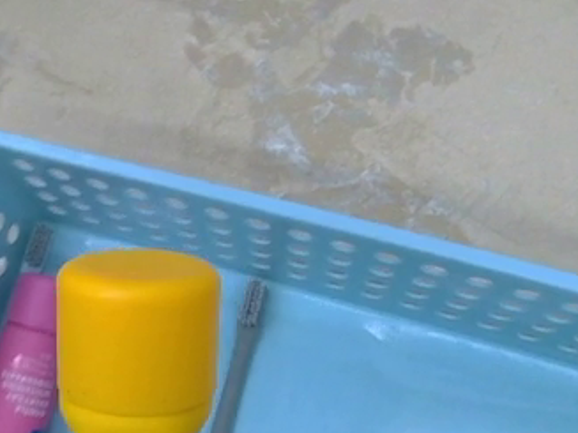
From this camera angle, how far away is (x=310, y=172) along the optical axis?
34.8 cm

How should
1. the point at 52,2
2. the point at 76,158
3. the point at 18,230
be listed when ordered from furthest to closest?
1. the point at 52,2
2. the point at 18,230
3. the point at 76,158

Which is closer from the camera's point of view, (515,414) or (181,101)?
(515,414)

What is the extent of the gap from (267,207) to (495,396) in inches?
5.16

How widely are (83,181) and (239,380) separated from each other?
107 mm

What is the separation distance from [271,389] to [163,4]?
0.625ft

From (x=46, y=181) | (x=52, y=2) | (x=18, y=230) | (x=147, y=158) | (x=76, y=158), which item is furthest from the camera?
(x=52, y=2)

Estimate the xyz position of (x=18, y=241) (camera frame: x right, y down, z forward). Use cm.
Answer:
(-11.6, 1.0, 31.6)

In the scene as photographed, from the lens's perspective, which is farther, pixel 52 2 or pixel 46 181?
pixel 52 2

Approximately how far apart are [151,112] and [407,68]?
0.117 metres

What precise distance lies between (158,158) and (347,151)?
8.4cm

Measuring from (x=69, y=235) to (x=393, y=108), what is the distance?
15.4cm

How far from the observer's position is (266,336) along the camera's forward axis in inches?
12.72

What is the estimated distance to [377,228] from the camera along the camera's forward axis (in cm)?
25.3

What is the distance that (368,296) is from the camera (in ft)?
1.020

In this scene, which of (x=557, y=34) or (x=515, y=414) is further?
(x=557, y=34)

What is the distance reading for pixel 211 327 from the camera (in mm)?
126

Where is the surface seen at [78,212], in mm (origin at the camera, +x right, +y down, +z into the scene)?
(-87, -2, 310)

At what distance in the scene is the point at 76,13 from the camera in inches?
14.69

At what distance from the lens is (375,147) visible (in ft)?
1.154

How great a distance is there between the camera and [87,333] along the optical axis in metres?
0.119

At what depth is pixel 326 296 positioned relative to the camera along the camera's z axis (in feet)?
1.068

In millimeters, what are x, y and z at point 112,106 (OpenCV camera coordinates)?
(-84, -52, 358)
